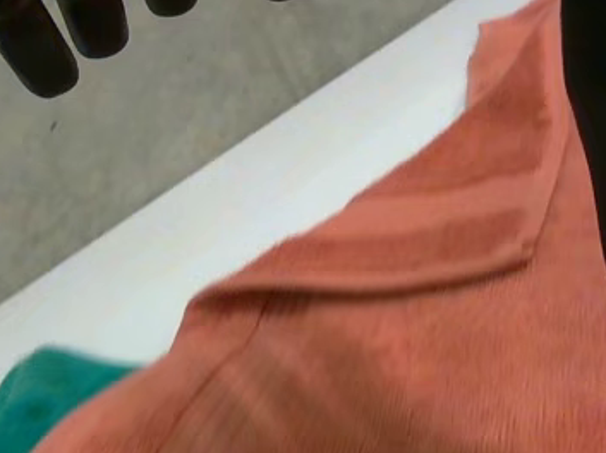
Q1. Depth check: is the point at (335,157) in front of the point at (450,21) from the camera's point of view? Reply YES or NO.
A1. YES

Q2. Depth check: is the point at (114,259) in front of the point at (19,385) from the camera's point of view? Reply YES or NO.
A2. NO

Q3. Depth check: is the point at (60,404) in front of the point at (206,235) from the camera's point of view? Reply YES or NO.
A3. YES

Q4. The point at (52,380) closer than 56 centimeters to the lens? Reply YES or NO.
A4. YES

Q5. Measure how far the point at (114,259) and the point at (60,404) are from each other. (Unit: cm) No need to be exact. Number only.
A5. 25

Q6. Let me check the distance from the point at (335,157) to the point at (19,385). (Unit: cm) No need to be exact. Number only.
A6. 26

